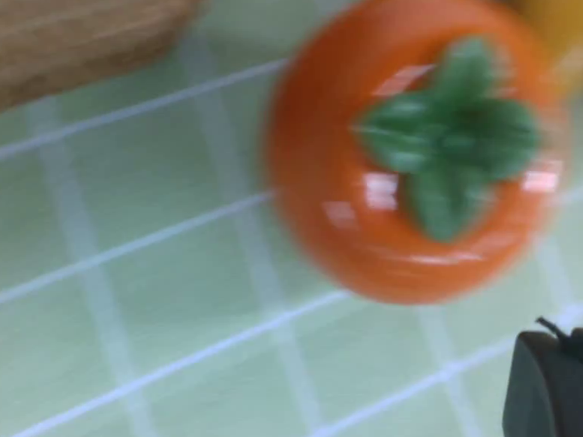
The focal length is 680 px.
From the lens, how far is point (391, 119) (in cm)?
15.1

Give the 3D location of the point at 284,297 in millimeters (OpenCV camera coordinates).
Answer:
(-2, 26, 223)

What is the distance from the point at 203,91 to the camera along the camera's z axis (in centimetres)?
22.5

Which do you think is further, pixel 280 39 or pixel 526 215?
pixel 280 39

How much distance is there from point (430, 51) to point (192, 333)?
0.115 metres

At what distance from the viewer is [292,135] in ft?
0.546

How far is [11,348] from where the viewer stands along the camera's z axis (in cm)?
20.3

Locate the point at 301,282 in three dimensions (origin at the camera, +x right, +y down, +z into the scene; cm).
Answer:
(0.3, 2.1, 22.5)

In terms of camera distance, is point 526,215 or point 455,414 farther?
point 455,414

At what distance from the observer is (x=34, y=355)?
0.670 ft

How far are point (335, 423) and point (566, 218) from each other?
11.4 cm

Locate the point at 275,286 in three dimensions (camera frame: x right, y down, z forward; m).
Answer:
(-0.005, 0.023, 0.223)

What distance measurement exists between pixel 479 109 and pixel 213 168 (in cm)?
9.8

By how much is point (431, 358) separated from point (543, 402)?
140 mm

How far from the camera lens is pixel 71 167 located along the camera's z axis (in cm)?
21.3

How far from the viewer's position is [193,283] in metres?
0.217

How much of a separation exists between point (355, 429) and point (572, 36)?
5.58 inches

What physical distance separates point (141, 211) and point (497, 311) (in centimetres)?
12.8

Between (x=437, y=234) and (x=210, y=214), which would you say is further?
(x=210, y=214)

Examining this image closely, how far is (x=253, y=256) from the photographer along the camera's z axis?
223 mm

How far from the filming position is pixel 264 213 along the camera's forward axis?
0.226 metres
